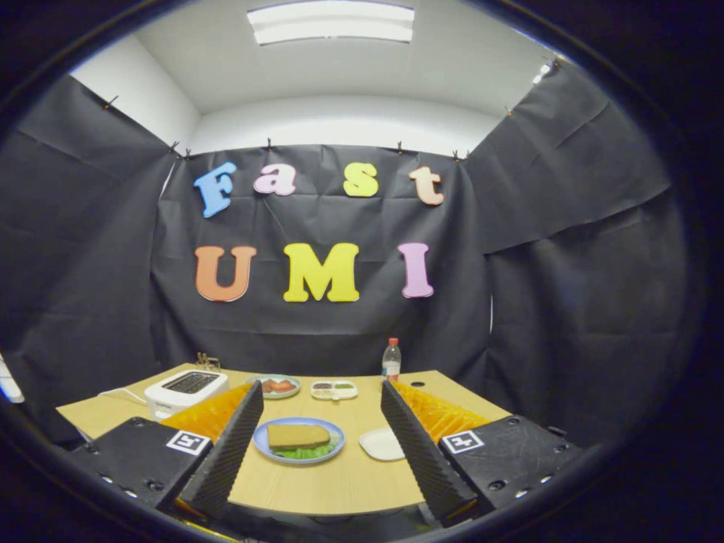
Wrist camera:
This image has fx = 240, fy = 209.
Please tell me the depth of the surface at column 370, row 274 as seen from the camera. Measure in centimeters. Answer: 117.2 centimeters.
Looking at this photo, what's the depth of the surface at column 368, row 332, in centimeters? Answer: 110.7 centimeters.
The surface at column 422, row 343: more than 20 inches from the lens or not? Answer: Yes.
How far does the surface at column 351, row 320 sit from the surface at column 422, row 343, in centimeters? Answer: 38.6 centimeters.
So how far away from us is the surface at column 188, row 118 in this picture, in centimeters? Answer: 119.6 centimeters.
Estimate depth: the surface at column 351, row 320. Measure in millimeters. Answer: 1114 millimeters.
